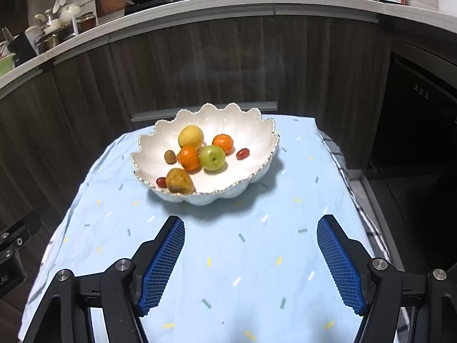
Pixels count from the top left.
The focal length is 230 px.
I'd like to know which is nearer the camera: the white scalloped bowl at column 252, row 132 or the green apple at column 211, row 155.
the green apple

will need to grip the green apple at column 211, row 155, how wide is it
about 4.6 centimetres

